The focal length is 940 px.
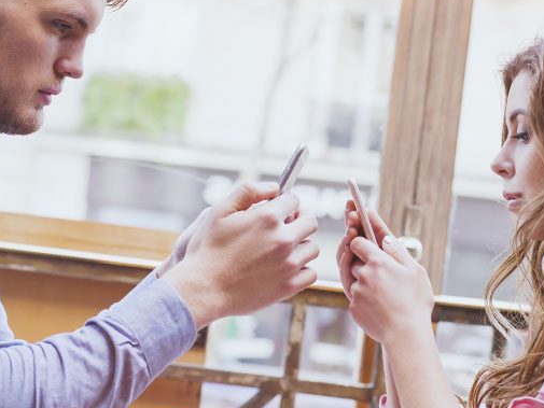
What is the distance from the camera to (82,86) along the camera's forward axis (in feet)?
10.2

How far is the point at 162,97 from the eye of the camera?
3.10 m

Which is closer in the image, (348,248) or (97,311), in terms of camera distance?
(348,248)

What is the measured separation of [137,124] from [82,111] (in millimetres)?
190

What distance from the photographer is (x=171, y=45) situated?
3.12 metres

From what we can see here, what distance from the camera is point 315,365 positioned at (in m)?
3.29

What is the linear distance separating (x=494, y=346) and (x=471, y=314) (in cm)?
14

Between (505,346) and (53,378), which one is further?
(505,346)

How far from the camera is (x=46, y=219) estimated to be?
285cm

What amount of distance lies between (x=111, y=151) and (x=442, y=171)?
1077 mm

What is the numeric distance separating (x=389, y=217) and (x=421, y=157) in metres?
0.21

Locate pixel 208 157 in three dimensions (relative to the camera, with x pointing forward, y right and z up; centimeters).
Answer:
(309, -21, 15)

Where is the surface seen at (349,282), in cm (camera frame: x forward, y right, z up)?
(133, 11, -11)

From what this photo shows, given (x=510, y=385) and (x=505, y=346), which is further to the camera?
(x=505, y=346)

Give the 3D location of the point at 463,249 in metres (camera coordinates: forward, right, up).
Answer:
(2.98, 0.60, -0.14)

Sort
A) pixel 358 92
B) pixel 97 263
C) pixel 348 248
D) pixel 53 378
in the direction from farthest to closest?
pixel 358 92 → pixel 97 263 → pixel 348 248 → pixel 53 378

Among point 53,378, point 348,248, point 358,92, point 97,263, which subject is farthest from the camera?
point 358,92

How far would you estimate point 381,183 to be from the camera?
293 centimetres

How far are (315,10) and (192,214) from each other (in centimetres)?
80

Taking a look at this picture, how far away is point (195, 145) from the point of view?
10.2 ft

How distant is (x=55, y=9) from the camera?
3.93 feet

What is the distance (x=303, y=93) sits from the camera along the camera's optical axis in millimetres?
3162

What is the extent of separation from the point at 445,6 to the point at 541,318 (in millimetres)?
1698
